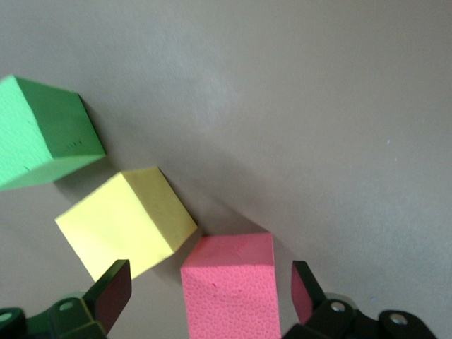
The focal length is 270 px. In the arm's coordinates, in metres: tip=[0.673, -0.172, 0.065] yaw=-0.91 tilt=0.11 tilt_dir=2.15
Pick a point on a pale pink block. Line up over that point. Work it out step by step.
Pale pink block: at (228, 271)
Where the gripper would land: (212, 271)
Offset right in the picture ~ 0.010 m
Offset up in the picture ~ 0.000 m
Picture right, in the arm's axes = (cos(yaw), sin(yaw)) = (cos(-0.91), sin(-0.91)) = (0.614, -0.790)
Picture up, in the arm's axes = (-sin(yaw), cos(yaw)) = (0.790, 0.614)
Move = offset right * picture right + offset up * picture up = 0.010 * (0.614, -0.790) + 0.000 * (0.790, 0.614) = (0.006, -0.008) m
New position = tip + move = (0.673, -0.172) + (0.006, -0.008) = (0.679, -0.180) m
Length of the move = sqrt(0.006**2 + (-0.008)**2) = 0.010 m
Lined up already (within 0.02 m)? 0.010 < 0.02, so yes
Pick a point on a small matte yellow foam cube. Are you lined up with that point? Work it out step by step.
Small matte yellow foam cube: at (134, 219)
Where the gripper would land: (212, 271)
Offset right in the picture ~ -0.050 m
Offset up in the picture ~ 0.031 m
Picture right, in the arm's axes = (cos(yaw), sin(yaw)) = (cos(-0.91), sin(-0.91)) = (0.614, -0.790)
Picture up, in the arm's axes = (-sin(yaw), cos(yaw)) = (0.790, 0.614)
Move = offset right * picture right + offset up * picture up = -0.050 * (0.614, -0.790) + 0.031 * (0.790, 0.614) = (-0.006, 0.059) m
New position = tip + move = (0.673, -0.172) + (-0.006, 0.059) = (0.667, -0.113) m
Length of the move = sqrt((-0.006)**2 + 0.059**2) = 0.059 m
Lined up (within 0.02 m)? 0.059 >= 0.02, so no
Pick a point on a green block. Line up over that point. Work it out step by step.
Green block: at (49, 139)
Where the gripper would land: (212, 271)
Offset right in the picture ~ -0.110 m
Offset up in the picture ~ 0.085 m
Picture right, in the arm's axes = (cos(yaw), sin(yaw)) = (cos(-0.91), sin(-0.91)) = (0.614, -0.790)
Picture up, in the arm's axes = (-sin(yaw), cos(yaw)) = (0.790, 0.614)
Move = offset right * picture right + offset up * picture up = -0.110 * (0.614, -0.790) + 0.085 * (0.790, 0.614) = (0.000, 0.139) m
New position = tip + move = (0.673, -0.172) + (0.000, 0.139) = (0.673, -0.033) m
Length of the move = sqrt(0.000**2 + 0.139**2) = 0.139 m
Lined up already (within 0.02 m)? 0.139 >= 0.02, so no
